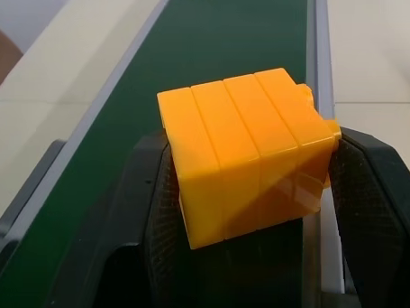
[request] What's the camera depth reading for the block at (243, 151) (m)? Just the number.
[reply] 0.086
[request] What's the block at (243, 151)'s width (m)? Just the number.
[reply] 0.042
